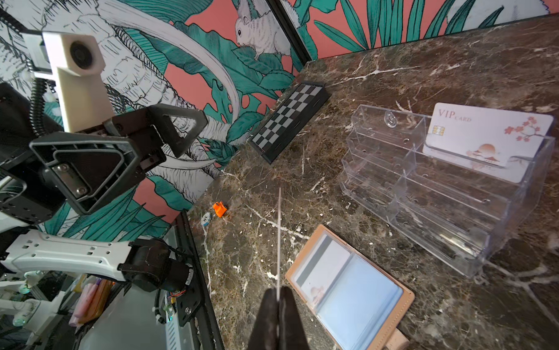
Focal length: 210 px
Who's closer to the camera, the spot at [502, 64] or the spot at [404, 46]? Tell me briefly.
Closer: the spot at [502, 64]
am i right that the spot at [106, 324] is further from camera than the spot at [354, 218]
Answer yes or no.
yes
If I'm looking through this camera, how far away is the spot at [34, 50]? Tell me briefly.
Roughly 7.0 inches from the viewpoint.
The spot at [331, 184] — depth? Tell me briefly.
Somewhere near 15.9 inches.
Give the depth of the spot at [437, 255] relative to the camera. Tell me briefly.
Looks like 9.7 inches.
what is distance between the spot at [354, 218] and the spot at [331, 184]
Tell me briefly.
Straight line: 3.4 inches.
